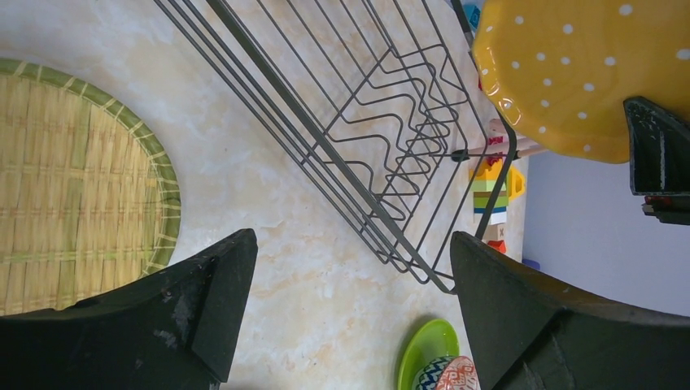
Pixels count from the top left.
Input: does the rack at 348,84 fall within 430 mm of gripper tips
Return JSON.
Output: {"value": true}
Input: Tell me whether the lime plate at 432,344 sits left of the fingers. Return JSON.
Output: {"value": false}
Input: The gripper needs to line up with the olive woven plate at 89,190; what side-to-side move does that take in mm? Return JSON. Use signs: + is right.
Output: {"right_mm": -176}
Input: Approach-axis distance from fingertips to the olive woven plate at 89,190, please. Answer in mm. Return JSON.
Output: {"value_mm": 72}
Input: Work out how far the lime plate at 432,344 is from the camera's viewpoint. Answer in mm. Return JSON.
Output: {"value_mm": 525}
